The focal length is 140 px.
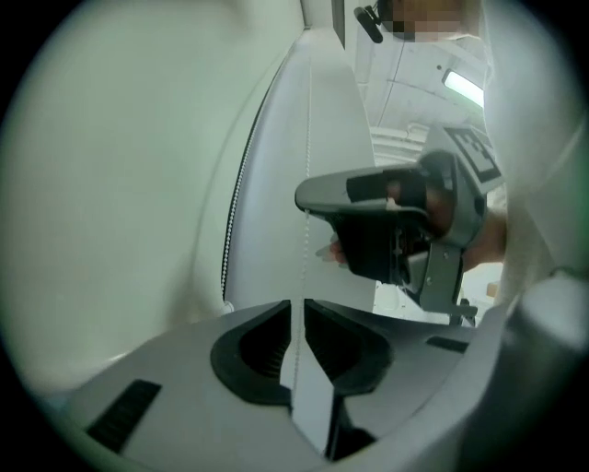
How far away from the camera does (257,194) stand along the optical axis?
0.766 ft

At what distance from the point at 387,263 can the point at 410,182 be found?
0.070m

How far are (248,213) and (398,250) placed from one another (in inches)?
8.62

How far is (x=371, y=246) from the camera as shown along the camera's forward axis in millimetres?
112

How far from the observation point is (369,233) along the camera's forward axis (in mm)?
109

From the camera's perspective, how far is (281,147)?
238mm

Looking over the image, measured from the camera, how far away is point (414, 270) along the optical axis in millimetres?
80

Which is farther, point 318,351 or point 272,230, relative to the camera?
point 272,230

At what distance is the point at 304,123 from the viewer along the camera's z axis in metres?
0.238

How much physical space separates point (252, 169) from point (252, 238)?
0.130 m

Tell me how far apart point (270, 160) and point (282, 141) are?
49mm

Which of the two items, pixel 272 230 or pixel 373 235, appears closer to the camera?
pixel 373 235

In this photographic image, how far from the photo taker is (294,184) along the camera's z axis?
224 mm

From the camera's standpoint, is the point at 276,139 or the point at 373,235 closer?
the point at 373,235

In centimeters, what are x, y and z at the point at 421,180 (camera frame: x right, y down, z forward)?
(8.0, -3.5, 6.8)

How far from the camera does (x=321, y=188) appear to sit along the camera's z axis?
9.9cm

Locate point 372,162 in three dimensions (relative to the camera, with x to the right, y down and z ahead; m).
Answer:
(0.126, -0.118, 0.197)
